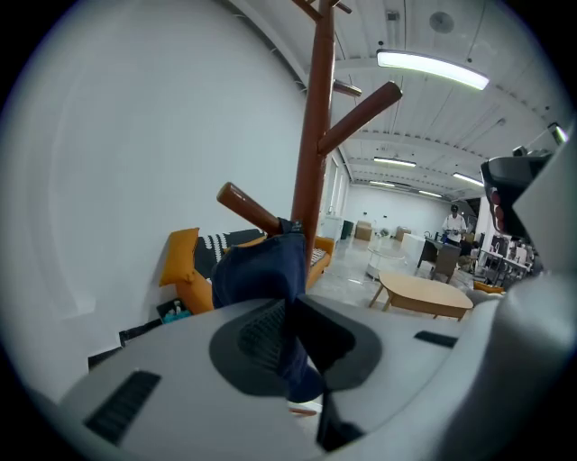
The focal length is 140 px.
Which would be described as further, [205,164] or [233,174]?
[233,174]

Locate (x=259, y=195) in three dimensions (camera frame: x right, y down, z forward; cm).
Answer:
(-30.5, -35.4, 133.8)

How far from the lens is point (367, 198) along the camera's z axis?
5326mm

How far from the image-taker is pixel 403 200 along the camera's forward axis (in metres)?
4.66

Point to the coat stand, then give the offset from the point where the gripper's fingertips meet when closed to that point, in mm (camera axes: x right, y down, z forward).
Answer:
(316, 125), offset (23, -172, 19)

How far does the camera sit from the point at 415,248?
117.52 inches

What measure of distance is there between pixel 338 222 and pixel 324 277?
153.2cm

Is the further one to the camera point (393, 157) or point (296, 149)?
point (393, 157)

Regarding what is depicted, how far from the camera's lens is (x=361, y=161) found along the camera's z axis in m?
3.80

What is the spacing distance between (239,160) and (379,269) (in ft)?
7.25

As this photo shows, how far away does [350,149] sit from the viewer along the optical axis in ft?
11.09

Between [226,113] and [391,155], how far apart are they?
4.11m

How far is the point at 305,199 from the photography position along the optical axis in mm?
146

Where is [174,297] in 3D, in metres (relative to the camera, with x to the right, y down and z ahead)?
(-0.773, 0.453, 0.700)

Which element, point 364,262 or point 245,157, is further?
point 364,262

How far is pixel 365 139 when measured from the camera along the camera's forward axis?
236.0 centimetres

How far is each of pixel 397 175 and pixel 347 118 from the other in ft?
19.59

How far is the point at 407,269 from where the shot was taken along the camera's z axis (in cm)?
224.0
